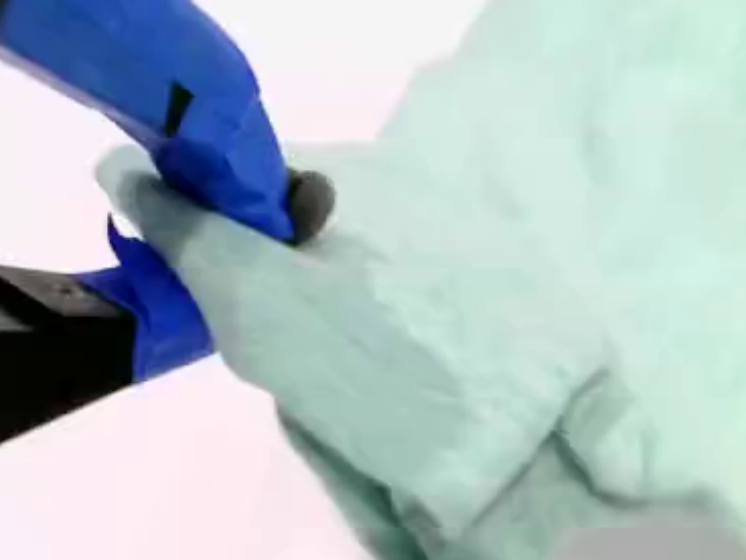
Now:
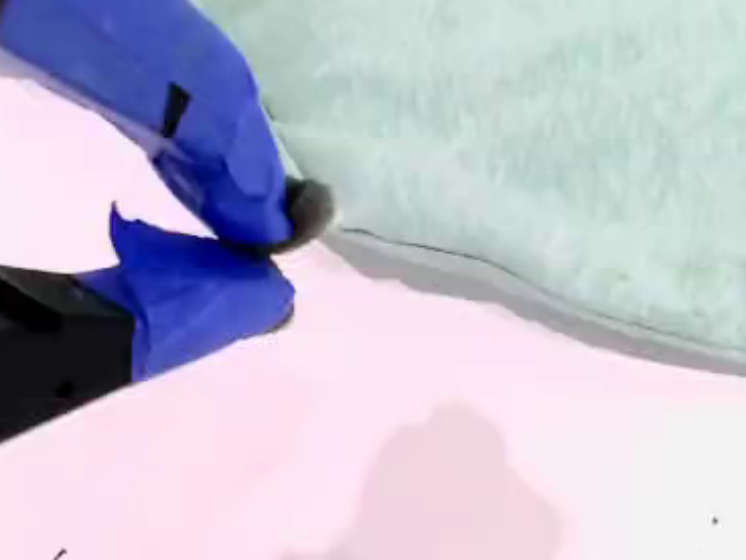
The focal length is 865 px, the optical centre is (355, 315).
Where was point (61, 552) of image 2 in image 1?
out of view
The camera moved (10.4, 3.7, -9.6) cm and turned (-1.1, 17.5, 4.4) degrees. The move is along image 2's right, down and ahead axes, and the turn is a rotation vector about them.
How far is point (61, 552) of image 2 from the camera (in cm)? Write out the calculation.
Same point in image 1: out of view, so can't triangulate
Depth ≈ 21.4 cm
